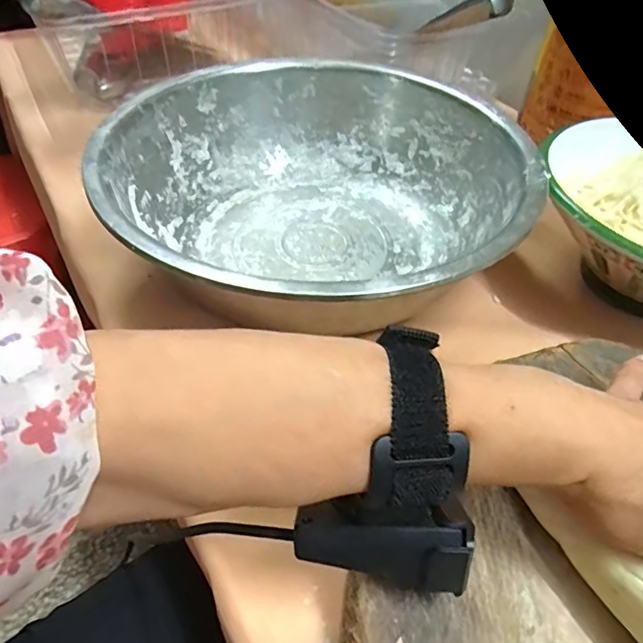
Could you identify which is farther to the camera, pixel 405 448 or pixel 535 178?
pixel 535 178

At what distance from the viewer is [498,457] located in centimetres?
18.2

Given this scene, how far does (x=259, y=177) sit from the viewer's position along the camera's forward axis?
1.758ft

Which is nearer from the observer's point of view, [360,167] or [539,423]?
[539,423]

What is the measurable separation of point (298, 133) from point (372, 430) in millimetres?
443

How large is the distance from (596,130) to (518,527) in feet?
1.132

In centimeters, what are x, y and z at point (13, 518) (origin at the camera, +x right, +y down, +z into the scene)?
(-8.1, 5.2, 13.2)

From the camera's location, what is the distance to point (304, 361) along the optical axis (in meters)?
0.174

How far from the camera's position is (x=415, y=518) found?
0.207m

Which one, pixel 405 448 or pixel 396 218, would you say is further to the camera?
pixel 396 218

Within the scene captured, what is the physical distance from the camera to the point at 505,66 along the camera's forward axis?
689 millimetres

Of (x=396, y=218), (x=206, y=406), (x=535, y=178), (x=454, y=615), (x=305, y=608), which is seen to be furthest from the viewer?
(x=396, y=218)

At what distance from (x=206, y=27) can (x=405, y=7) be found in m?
0.321

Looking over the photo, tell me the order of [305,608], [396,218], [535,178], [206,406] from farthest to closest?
1. [396,218]
2. [535,178]
3. [305,608]
4. [206,406]

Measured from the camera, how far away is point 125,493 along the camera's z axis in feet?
0.526

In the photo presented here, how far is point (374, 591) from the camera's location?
235 millimetres

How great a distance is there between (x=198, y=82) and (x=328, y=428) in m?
0.426

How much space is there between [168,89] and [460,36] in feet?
1.152

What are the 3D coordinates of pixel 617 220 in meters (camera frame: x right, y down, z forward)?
(0.225, -0.077, 0.382)

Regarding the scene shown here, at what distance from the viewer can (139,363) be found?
0.159 meters

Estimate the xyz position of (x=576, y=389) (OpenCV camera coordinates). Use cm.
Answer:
(10.1, 2.7, 20.0)

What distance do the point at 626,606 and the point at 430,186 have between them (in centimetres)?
39.6

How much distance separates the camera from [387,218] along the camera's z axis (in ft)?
1.666
